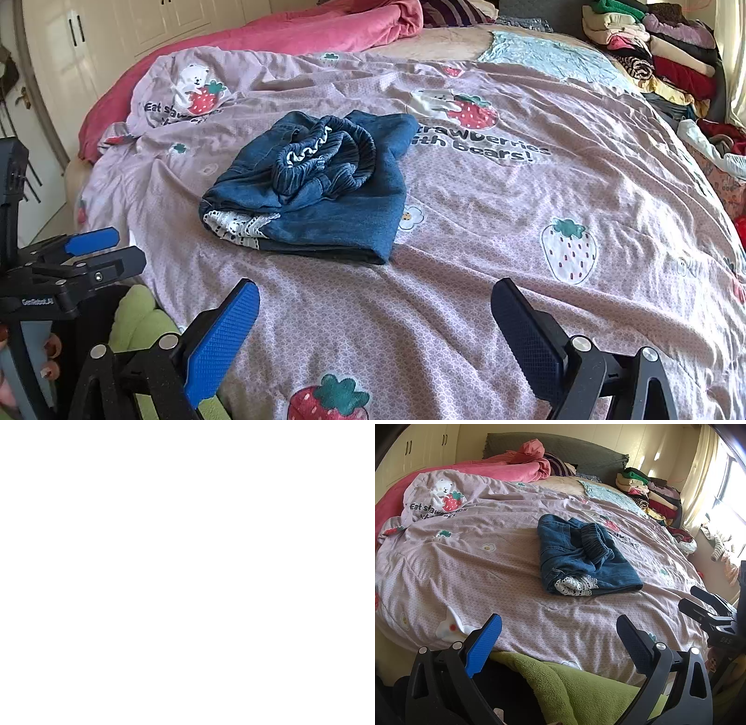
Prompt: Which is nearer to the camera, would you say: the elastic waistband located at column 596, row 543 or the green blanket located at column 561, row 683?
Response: The green blanket.

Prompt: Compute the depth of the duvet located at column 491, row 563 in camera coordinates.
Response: 8.6 inches.

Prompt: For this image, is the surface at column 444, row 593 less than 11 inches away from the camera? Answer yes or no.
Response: Yes.

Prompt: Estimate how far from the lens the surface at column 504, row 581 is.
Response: 8.3 inches.

